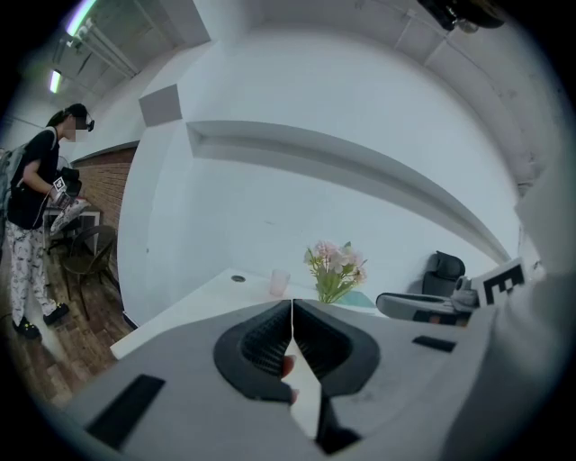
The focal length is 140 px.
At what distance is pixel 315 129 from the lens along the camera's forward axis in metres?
0.506

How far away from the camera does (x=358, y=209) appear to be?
0.666m

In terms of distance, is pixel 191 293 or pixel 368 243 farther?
pixel 368 243

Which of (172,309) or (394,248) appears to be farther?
(394,248)

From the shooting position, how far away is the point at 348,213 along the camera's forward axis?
66.8cm

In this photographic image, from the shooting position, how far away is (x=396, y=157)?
0.496 m

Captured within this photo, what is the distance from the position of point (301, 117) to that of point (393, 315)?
0.726 meters

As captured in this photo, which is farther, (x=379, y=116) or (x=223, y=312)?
(x=379, y=116)

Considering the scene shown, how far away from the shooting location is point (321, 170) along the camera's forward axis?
0.666 m

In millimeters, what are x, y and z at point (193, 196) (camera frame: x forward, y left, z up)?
(693, 560, 198)

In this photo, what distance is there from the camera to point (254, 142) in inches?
26.45

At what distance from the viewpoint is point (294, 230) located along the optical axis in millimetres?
679

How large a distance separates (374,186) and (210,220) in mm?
932

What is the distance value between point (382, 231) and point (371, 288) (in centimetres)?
33.0

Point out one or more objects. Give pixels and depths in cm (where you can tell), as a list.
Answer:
- person [36, 225]
- flowers [336, 264]: 26.4 cm

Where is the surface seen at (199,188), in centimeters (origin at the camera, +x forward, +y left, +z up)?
(69.0, 52.3, 24.4)

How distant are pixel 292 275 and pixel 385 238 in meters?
0.554

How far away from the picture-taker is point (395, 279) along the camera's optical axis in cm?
66.9
